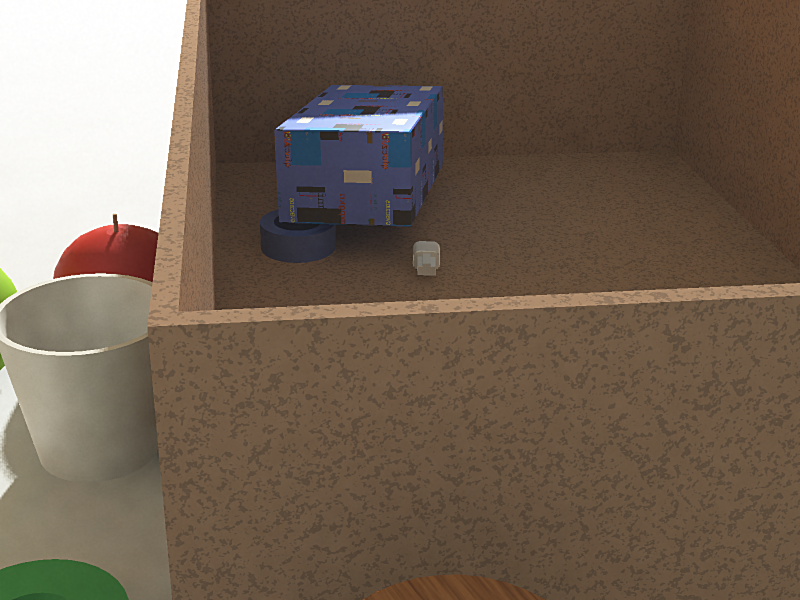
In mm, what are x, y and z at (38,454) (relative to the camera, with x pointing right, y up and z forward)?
(-172, -73, 536)

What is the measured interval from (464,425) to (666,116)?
26.27 inches

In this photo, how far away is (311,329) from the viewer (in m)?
0.318

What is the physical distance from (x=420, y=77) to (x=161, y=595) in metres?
0.543

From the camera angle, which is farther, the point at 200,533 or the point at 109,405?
the point at 109,405

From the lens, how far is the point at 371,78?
89.6 centimetres

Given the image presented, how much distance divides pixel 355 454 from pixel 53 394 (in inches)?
8.33

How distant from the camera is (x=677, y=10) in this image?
906mm

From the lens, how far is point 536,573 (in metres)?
0.371

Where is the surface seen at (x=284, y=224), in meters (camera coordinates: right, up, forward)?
(-0.079, 0.052, 0.772)

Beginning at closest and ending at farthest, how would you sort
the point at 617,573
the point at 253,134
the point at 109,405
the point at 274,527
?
the point at 274,527 → the point at 617,573 → the point at 109,405 → the point at 253,134

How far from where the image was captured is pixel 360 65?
2.919 ft

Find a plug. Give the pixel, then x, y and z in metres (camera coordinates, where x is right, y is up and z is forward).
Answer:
(426, 257), at (0.017, 0.027, 0.726)

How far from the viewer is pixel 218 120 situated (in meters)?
0.894

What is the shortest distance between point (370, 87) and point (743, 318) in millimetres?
569

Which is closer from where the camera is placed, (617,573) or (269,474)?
(269,474)

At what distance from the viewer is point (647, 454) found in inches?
13.98

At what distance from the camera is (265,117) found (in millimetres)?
898
